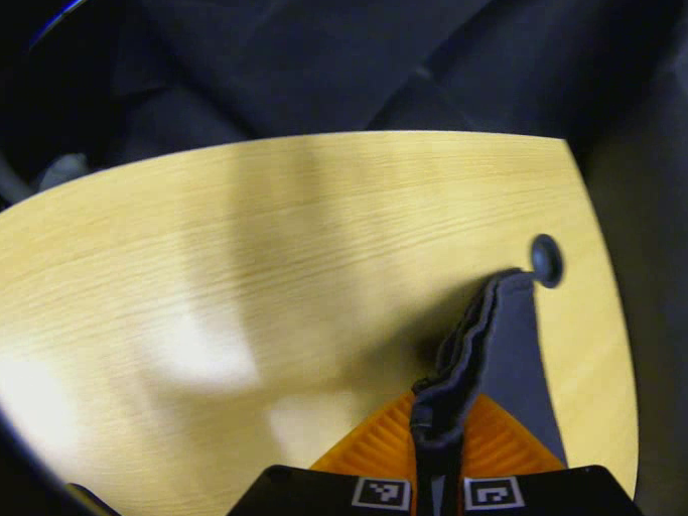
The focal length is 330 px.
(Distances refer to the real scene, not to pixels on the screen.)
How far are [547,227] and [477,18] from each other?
359 mm

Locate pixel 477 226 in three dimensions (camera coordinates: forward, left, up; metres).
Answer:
(0.257, -0.113, 0.032)

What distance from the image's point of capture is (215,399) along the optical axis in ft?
0.569

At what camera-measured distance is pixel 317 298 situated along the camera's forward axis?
201 mm

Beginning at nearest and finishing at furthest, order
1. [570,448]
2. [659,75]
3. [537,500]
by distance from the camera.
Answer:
[537,500], [659,75], [570,448]

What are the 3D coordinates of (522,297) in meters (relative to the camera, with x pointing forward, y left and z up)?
(0.238, -0.148, -0.039)

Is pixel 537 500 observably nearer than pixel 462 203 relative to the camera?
Yes

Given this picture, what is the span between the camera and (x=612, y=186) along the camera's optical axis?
0.281 m

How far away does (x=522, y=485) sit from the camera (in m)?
0.051

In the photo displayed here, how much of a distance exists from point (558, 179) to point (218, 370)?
399mm

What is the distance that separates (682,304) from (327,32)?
2.102 ft

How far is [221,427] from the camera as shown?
0.568ft

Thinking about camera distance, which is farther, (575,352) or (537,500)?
(575,352)

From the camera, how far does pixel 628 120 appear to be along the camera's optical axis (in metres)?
0.230

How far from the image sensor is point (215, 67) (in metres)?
0.439

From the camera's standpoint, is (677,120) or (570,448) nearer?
(677,120)

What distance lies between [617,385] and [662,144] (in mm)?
370

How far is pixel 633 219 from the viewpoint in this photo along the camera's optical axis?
0.264 m

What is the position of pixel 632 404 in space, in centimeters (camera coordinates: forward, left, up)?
(29.3, -41.2, -26.7)

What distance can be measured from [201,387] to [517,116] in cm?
51.0

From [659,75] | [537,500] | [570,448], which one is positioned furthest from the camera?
[570,448]

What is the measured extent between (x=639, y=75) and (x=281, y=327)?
452mm

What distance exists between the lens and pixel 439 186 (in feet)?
0.828
